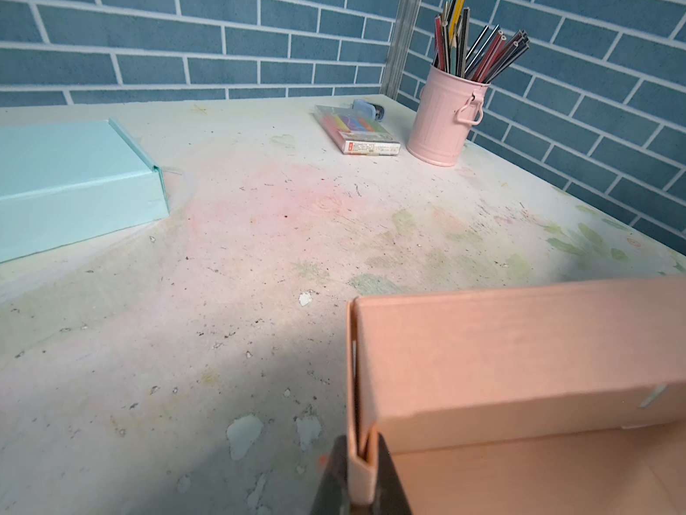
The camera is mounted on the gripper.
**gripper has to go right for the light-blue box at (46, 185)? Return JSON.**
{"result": false}

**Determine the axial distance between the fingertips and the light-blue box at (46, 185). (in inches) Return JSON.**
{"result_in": 5.9}

